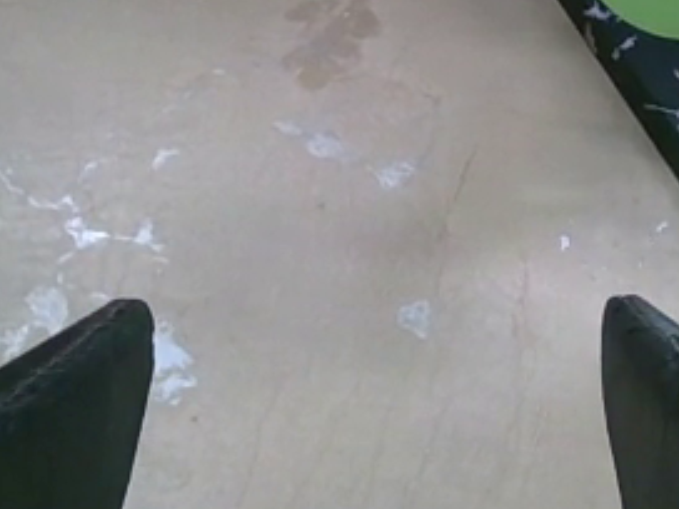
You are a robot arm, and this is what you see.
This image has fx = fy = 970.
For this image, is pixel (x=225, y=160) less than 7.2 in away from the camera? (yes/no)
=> no
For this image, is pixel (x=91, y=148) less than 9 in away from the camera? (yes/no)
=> no
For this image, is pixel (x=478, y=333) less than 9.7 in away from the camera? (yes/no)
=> no
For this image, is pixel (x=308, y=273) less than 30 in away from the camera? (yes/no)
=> yes
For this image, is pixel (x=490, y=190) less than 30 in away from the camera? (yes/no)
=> yes
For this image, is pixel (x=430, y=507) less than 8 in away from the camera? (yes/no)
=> no
